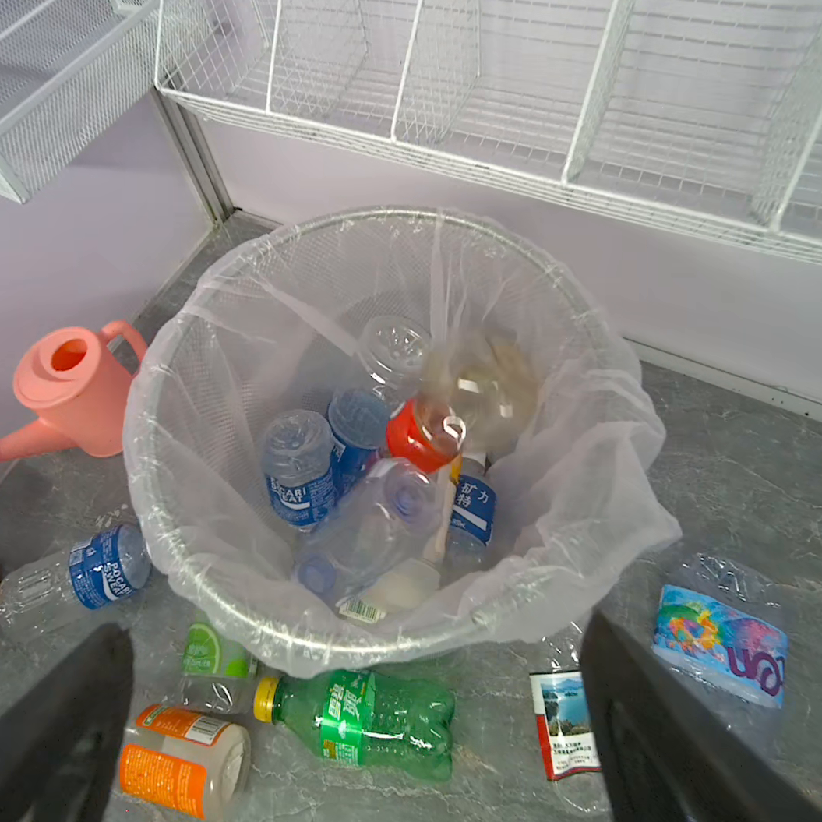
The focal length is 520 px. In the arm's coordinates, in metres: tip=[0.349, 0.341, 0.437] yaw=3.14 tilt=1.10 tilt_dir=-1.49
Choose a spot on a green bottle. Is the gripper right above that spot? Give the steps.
Green bottle: at (365, 719)
Where the gripper would land: (429, 743)
Offset right in the image: about -0.047 m
Offset up in the image: about 0.014 m
Image right, in the arm's axes = (cos(yaw), sin(yaw)) = (cos(3.14), sin(3.14)) = (-1.000, 0.002)
Image up, in the arm's axes = (-sin(yaw), cos(yaw)) = (-0.002, -1.000)
Move = offset right * image right + offset up * image up = -0.047 * (-1.000, 0.002) + 0.014 * (-0.002, -1.000) = (0.047, -0.014) m
New position = tip + move = (0.349, 0.341) + (0.047, -0.014) = (0.396, 0.327) m
Length of the move = sqrt(0.047^2 + (-0.014)^2) = 0.049 m
Lined up (within 0.02 m)? 0.049 >= 0.02, so no
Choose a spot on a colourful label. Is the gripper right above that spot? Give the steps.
Colourful label: at (734, 648)
Where the gripper would land: (429, 743)
Offset right in the image: about 0.232 m
Offset up in the image: about 0.056 m
Image right, in the arm's axes = (cos(yaw), sin(yaw)) = (cos(3.14), sin(3.14)) = (-1.000, 0.002)
Image up, in the arm's axes = (-sin(yaw), cos(yaw)) = (-0.002, -1.000)
Move = offset right * image right + offset up * image up = 0.232 * (-1.000, 0.002) + 0.056 * (-0.002, -1.000) = (-0.232, -0.056) m
New position = tip + move = (0.349, 0.341) + (-0.232, -0.056) = (0.117, 0.285) m
Length of the move = sqrt((-0.232)^2 + (-0.056)^2) = 0.239 m
Lined up (within 0.02 m)? 0.239 >= 0.02, so no
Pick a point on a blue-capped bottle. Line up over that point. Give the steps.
Blue-capped bottle: at (298, 434)
Where the gripper would land: (429, 743)
Offset right in the image: about -0.086 m
Offset up in the image: about 0.188 m
Image right, in the arm's axes = (cos(yaw), sin(yaw)) = (cos(3.14), sin(3.14)) = (-1.000, 0.002)
Image up, in the arm's axes = (-sin(yaw), cos(yaw)) = (-0.002, -1.000)
Move = offset right * image right + offset up * image up = -0.086 * (-1.000, 0.002) + 0.188 * (-0.002, -1.000) = (0.086, -0.188) m
New position = tip + move = (0.349, 0.341) + (0.086, -0.188) = (0.435, 0.153) m
Length of the move = sqrt(0.086^2 + (-0.188)^2) = 0.207 m
Already lined up (within 0.02 m)? 0.207 >= 0.02, so no
